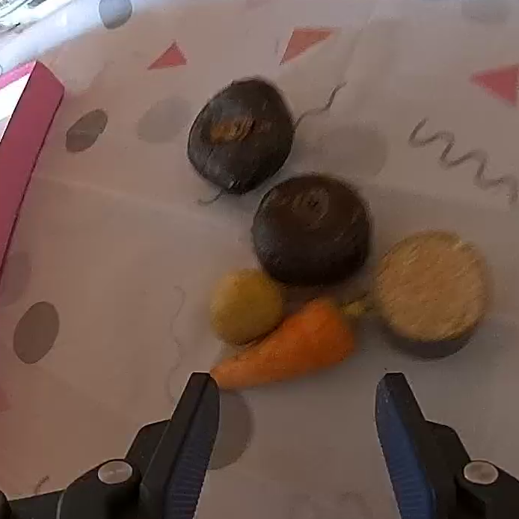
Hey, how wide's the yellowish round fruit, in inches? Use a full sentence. A gripper closing on the yellowish round fruit needs an opening of about 1.1 inches.
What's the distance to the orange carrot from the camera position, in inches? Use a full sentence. The z-distance from the camera to the orange carrot is 5.7 inches.
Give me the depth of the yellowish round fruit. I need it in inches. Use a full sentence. The z-distance from the camera to the yellowish round fruit is 5.9 inches.
